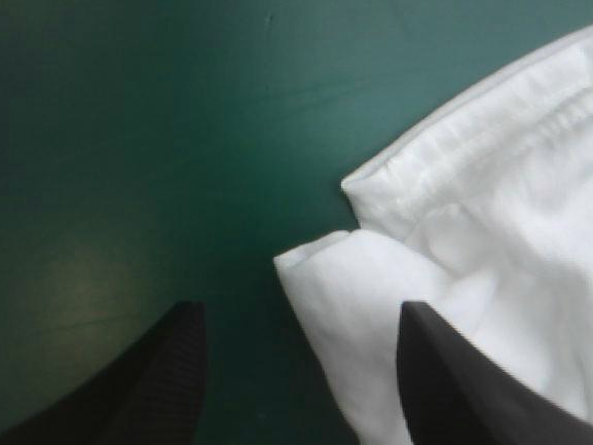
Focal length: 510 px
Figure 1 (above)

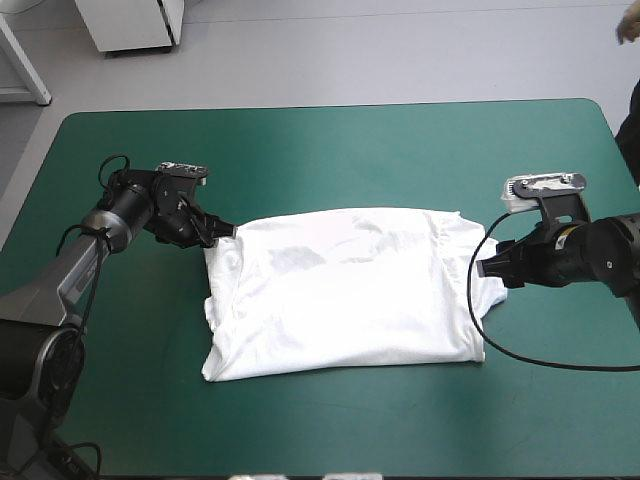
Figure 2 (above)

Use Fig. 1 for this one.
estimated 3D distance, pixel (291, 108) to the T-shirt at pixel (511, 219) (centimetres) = 8.1
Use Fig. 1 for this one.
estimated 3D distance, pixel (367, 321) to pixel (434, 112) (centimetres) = 7.1
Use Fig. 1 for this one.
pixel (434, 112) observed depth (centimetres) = 16.6
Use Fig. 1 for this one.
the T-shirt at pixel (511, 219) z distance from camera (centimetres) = 16.6
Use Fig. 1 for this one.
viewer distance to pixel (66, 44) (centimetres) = 16.8
